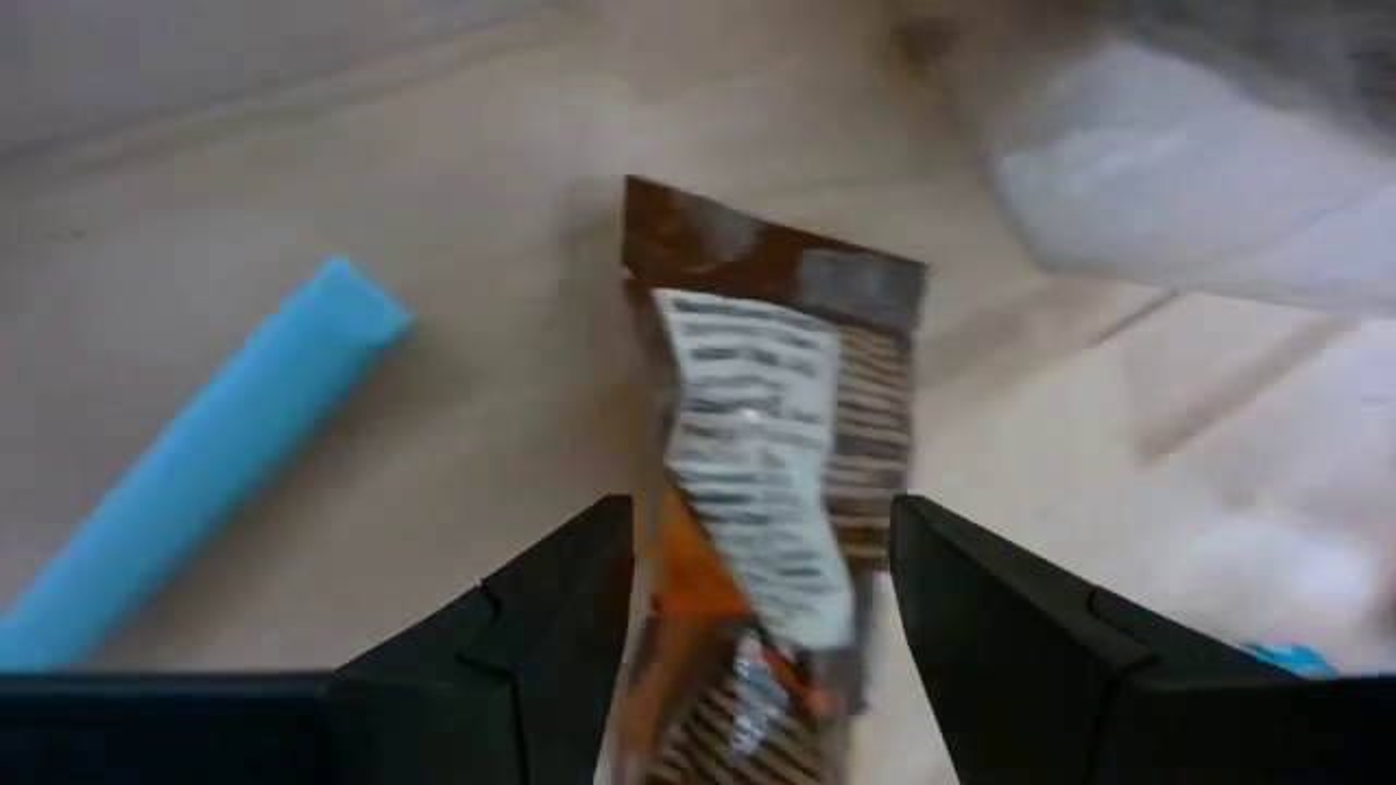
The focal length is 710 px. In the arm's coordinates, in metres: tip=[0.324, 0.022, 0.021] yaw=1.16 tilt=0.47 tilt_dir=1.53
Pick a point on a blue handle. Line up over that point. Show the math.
Blue handle: at (208, 491)
Going straight down, the gripper lands at: (763, 518)
Error right in the picture ~ -0.078 m
Error up in the picture ~ 0.008 m
Picture right, in the arm's axes = (cos(yaw), sin(yaw)) = (cos(1.16), sin(1.16)) = (0.399, 0.917)
Picture up, in the arm's axes = (-sin(yaw), cos(yaw)) = (-0.917, 0.399)
Move = error right * picture right + error up * picture up = -0.078 * (0.399, 0.917) + 0.008 * (-0.917, 0.399) = (-0.038, -0.068) m
Target = tip + move = (0.324, 0.022) + (-0.038, -0.068) = (0.286, -0.046) m
Length of the move = sqrt((-0.038)**2 + (-0.068)**2) = 0.078 m
Lined up before the move (within 0.02 m)? 0.078 >= 0.02, so no
